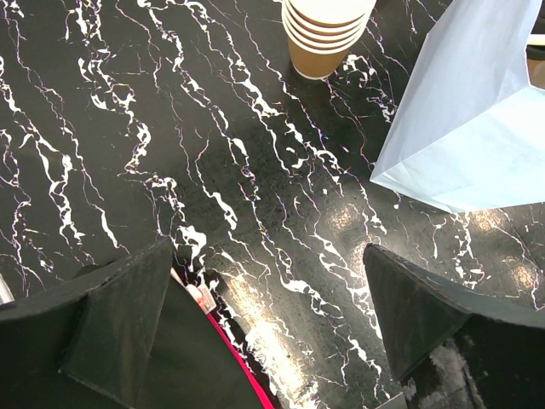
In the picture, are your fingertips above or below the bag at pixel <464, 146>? below
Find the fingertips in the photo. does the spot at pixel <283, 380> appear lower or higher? lower
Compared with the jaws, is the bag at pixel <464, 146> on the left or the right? right
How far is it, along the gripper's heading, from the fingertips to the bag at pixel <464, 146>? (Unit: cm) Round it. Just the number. 10
